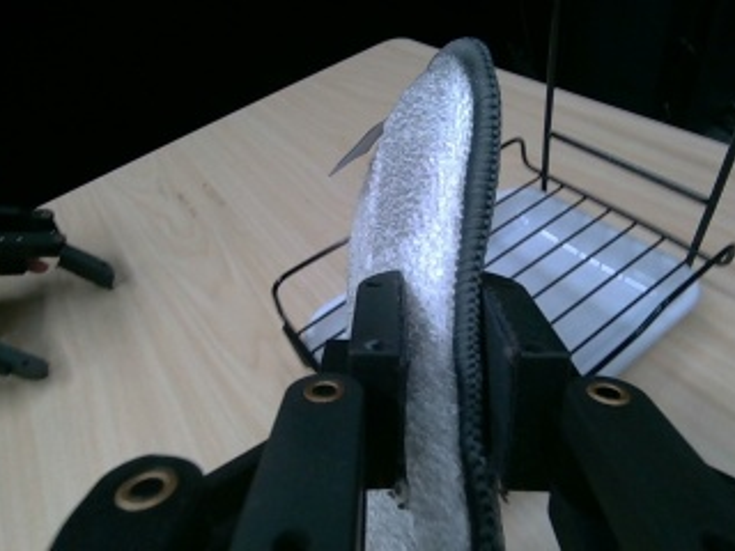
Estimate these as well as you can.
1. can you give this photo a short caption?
robot gripper holding a silvery item near a wire rack
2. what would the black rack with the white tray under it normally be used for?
it's normally used for holding dishes while they drain and dry.
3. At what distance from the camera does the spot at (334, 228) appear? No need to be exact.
~39 centimetres
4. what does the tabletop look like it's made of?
it looks like light-coloured wood or a wood-effect laminate.
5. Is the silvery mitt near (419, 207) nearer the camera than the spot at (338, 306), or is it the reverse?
The silvery mitt near (419, 207)
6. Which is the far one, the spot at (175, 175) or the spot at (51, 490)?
The spot at (175, 175)
